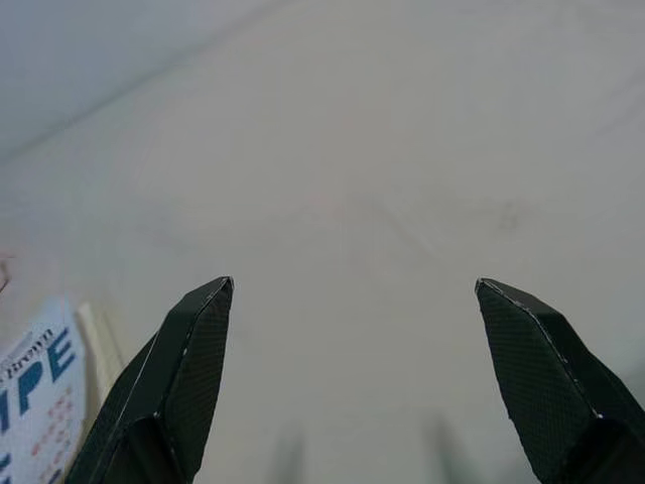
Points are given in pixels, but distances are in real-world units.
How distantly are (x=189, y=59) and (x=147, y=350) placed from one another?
0.89 metres

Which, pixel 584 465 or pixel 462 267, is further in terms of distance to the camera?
pixel 462 267

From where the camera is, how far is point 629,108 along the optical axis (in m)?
0.32

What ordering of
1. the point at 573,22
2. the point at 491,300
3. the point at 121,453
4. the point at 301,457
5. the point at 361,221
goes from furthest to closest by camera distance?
the point at 573,22 → the point at 361,221 → the point at 301,457 → the point at 491,300 → the point at 121,453

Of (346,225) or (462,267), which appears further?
(346,225)

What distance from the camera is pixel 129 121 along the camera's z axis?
31.58 inches

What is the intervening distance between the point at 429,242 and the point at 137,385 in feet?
0.82

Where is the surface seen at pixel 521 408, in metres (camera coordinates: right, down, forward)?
(0.043, 0.037, 0.088)

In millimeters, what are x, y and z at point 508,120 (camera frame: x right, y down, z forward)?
(163, -102, 357)

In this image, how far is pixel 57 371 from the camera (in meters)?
0.32

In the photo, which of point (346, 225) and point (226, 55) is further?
point (226, 55)

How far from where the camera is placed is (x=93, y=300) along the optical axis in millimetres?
397

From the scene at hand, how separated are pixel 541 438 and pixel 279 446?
184 mm

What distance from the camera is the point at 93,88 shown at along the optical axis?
2.745 feet

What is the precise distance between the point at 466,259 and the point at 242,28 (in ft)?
2.46

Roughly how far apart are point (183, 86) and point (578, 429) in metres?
0.88

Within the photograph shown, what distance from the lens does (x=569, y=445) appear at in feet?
0.23

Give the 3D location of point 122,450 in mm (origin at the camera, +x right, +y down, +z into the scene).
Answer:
(-30, 32, 61)

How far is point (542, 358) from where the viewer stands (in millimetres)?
78

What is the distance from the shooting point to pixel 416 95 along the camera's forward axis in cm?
44.2

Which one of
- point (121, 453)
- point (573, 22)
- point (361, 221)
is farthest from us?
point (573, 22)

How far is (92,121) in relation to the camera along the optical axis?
857 millimetres

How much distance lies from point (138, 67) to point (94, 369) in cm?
73.1
